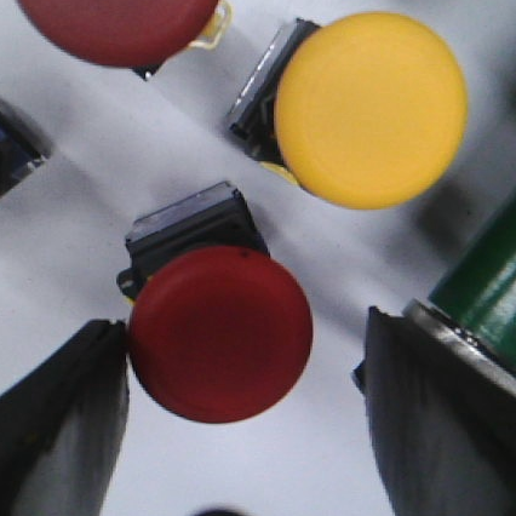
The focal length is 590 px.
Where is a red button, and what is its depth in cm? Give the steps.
Location: (222, 320)
Endpoints: (130, 334), (311, 334)
Apparent size = 311 - 130 = 181 px
Physical size ≈ 3.7 cm
Distance = focal length · physical size / apparent size = 590 · 3.7 / 181 = 12.1 cm
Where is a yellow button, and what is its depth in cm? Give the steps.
Location: (372, 102)
Endpoints: (371, 12), (371, 207)
Apparent size = 207 - 12 = 195 px
Physical size ≈ 3.7 cm
Distance = focal length · physical size / apparent size = 590 · 3.7 / 195 = 11.2 cm
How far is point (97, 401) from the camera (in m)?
0.10
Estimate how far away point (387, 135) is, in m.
0.12
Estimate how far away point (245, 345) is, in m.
0.12
